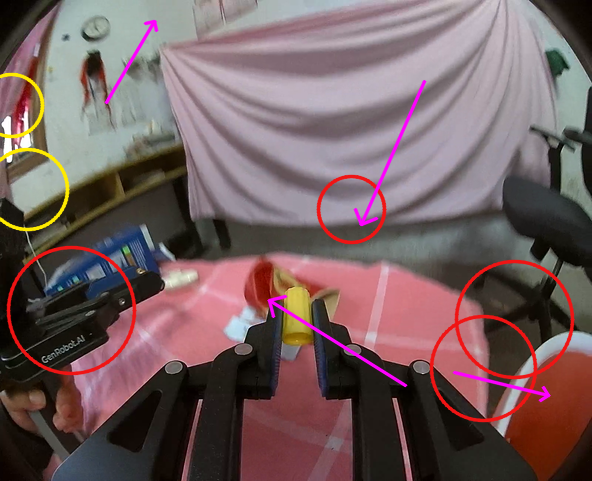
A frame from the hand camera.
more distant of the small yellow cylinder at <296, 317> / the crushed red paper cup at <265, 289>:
the crushed red paper cup
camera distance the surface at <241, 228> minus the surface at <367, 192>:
45.7 cm
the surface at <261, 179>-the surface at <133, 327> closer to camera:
the surface at <133, 327>
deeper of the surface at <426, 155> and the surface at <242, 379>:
the surface at <426, 155>
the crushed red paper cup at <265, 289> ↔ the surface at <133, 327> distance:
17.3 cm
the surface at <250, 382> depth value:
6.6 cm
